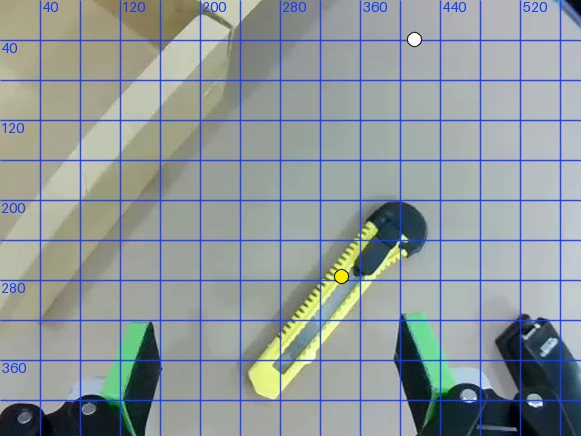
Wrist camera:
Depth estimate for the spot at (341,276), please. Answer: 10.4 inches
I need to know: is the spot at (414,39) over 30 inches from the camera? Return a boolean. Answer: false
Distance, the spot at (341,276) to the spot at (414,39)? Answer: 7.1 inches
